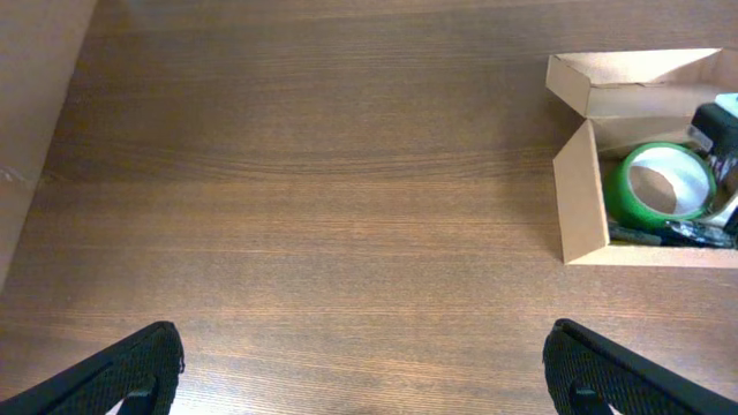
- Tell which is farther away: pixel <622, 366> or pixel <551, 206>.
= pixel <551, 206>
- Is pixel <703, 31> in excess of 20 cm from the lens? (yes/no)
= yes
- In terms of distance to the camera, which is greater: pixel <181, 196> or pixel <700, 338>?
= pixel <181, 196>
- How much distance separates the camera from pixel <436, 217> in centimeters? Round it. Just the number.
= 47
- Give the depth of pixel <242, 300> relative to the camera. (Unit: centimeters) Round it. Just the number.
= 46
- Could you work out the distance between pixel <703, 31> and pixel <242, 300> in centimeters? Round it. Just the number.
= 70
